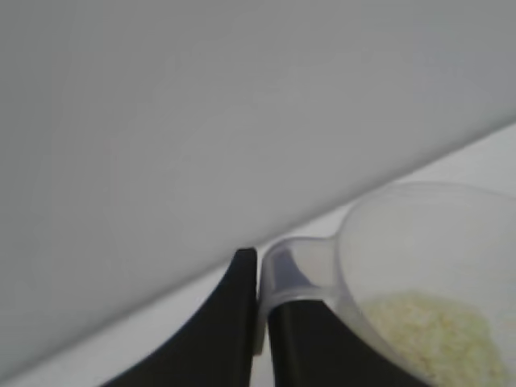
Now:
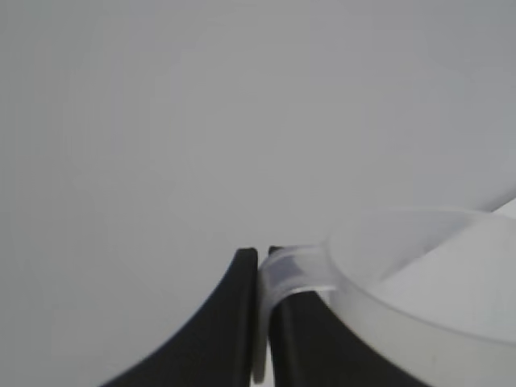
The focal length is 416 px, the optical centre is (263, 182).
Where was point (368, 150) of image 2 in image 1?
out of view
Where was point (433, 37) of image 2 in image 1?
out of view
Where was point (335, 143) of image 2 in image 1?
out of view
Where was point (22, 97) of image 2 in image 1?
out of view
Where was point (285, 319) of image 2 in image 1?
on the gripper
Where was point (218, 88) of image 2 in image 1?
out of view
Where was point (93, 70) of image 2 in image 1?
out of view
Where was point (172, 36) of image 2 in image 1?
out of view
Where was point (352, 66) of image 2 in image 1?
out of view
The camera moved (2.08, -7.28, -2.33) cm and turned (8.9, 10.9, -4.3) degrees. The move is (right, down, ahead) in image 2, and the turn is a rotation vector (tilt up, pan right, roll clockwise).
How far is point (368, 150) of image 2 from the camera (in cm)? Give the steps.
Same point in image 1: out of view, so can't triangulate
Depth ≈ 47.7 cm
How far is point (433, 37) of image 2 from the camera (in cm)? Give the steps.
Same point in image 1: out of view, so can't triangulate
Depth ≈ 47.7 cm
